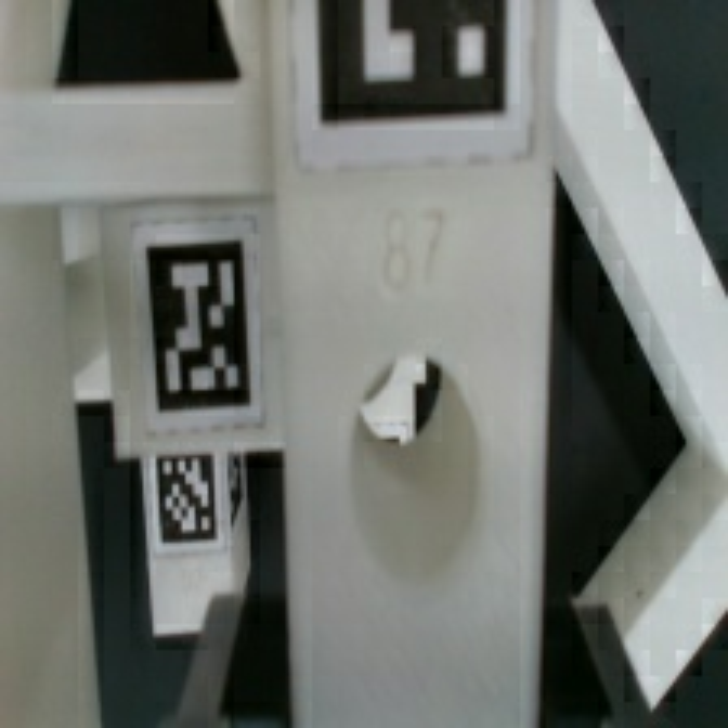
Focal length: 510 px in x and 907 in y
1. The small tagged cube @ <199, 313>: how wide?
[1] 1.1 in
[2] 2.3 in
[1] 1.1 in
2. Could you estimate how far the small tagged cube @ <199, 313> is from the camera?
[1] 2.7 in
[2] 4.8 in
[2] 4.8 in
